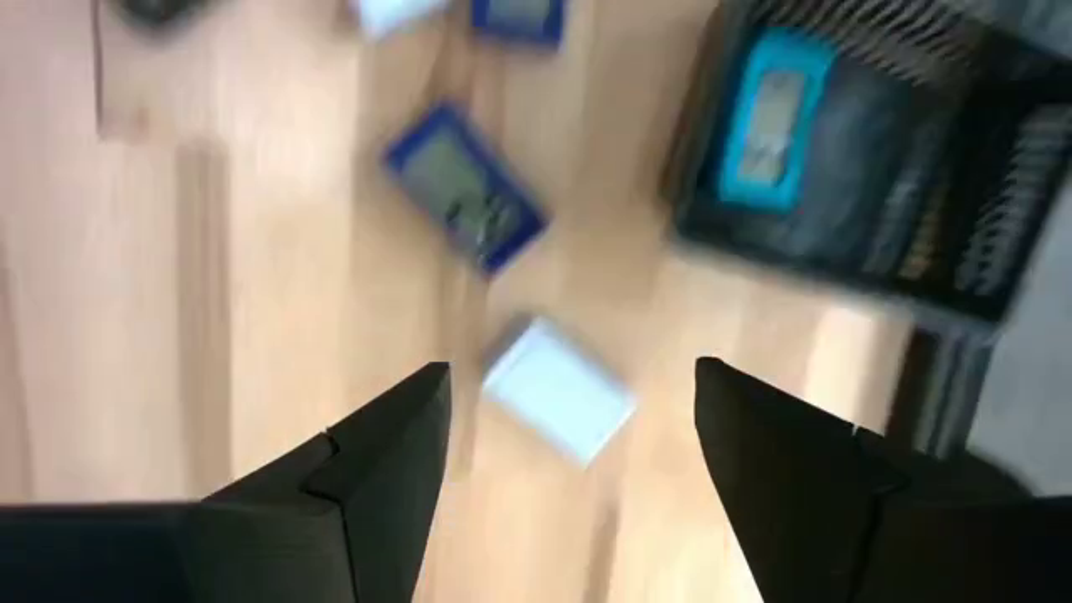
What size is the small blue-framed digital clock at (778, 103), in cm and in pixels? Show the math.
Real span ≈ 6.9 cm
Endpoints: (751, 206), (797, 36)
Span in pixels = √((797 - 751)² + (206 - 36)²) = 176 px
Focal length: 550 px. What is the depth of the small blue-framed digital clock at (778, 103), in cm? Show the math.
Depth = focal length · real span / span in pixels = 550 · 6.9 / 176 = 21.6 cm
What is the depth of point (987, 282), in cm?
22.8
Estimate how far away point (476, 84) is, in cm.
21.1
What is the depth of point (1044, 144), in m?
0.216
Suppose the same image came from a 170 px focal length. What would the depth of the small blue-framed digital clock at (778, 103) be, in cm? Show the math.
Depth = focal length · real span / span in pixels = 170 · 6.9 / 176 = 6.7 cm
